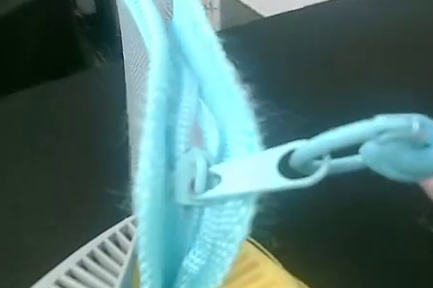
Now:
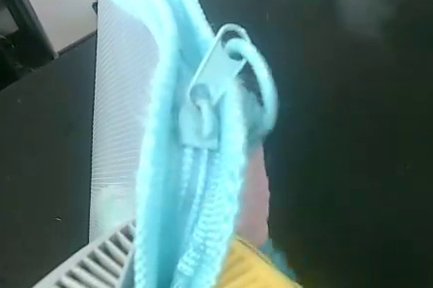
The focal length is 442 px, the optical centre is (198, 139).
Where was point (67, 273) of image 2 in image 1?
on the gripper
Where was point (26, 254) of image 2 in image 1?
hidden
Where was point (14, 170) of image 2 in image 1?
[93, 195]
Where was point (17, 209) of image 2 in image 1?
[89, 231]
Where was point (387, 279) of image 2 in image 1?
out of view
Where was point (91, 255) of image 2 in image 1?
on the gripper
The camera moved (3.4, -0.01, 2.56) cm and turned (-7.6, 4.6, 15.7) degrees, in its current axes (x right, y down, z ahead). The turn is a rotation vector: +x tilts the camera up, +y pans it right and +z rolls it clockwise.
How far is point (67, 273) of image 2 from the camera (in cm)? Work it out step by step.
In image 1: it moves with the camera, so can't triangulate
Depth ≈ 9.5 cm
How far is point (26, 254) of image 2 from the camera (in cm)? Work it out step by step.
In image 1: hidden, so can't triangulate
Depth ≈ 29.0 cm
